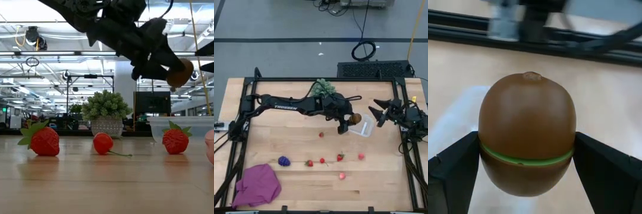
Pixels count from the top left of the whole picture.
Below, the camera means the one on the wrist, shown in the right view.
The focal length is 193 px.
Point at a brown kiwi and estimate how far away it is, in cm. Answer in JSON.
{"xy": [527, 141], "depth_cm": 8.2}
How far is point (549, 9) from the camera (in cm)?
33.9
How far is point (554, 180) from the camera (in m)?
0.09
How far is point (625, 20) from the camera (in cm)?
54.5
